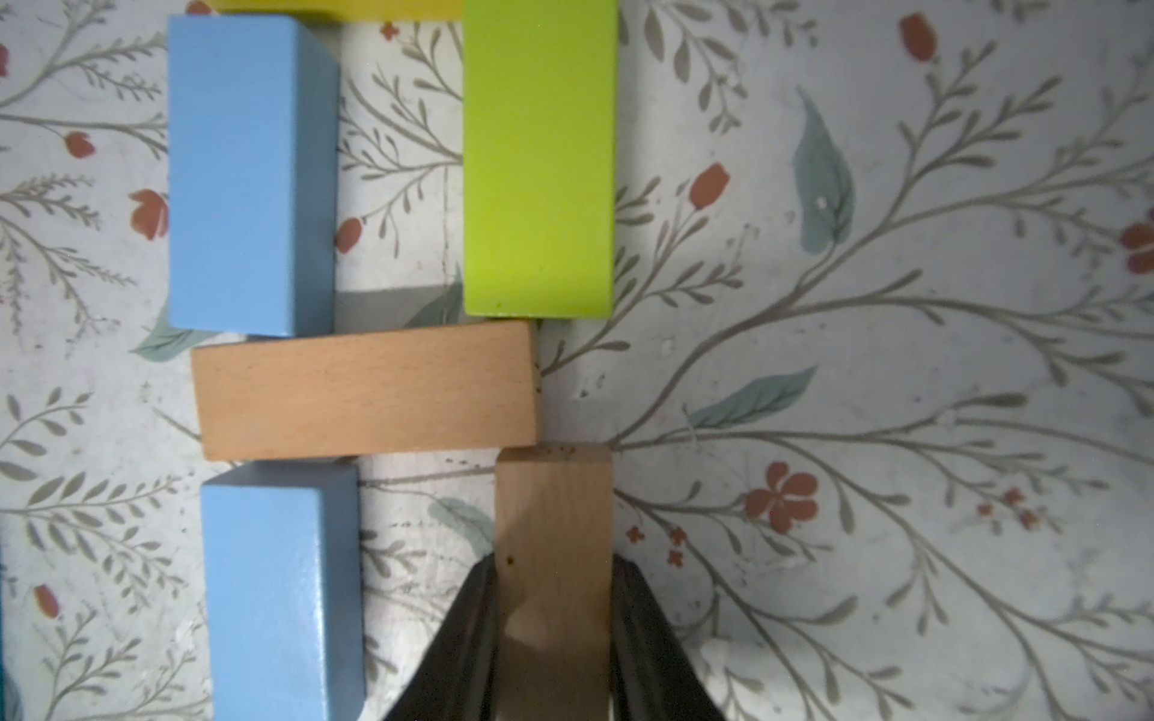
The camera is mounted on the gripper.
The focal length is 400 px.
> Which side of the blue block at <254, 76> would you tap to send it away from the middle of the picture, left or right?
right
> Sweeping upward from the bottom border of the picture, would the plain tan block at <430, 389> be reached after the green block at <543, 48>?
no
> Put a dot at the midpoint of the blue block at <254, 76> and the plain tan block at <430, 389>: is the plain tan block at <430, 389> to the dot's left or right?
right
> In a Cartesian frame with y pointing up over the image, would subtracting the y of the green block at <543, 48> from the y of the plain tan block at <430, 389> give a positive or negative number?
negative
